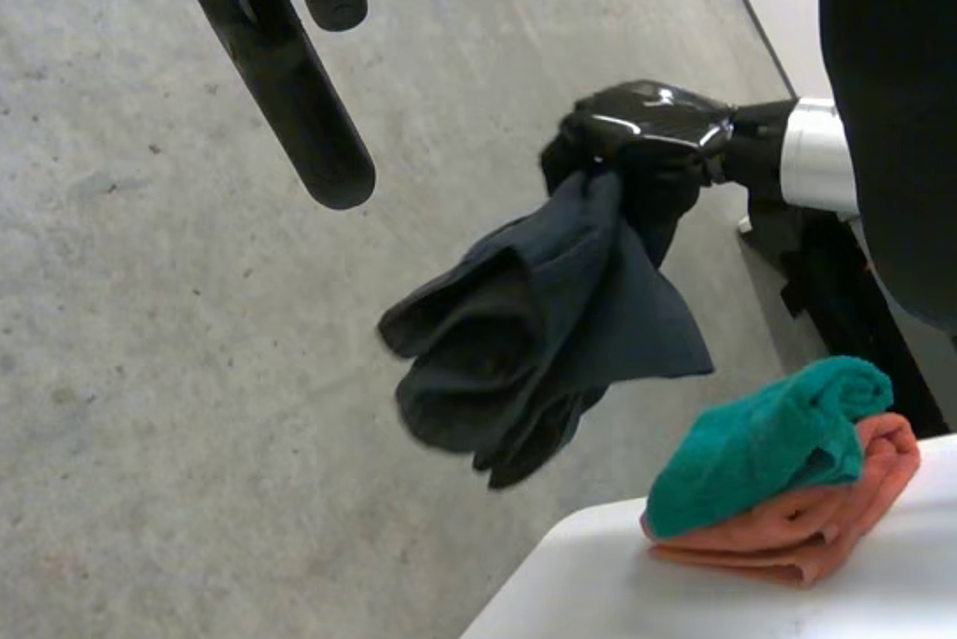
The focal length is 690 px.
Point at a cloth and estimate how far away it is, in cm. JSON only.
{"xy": [781, 437], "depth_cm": 54.6}
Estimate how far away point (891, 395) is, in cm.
63.2
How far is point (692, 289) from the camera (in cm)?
142.3
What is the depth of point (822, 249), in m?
1.764
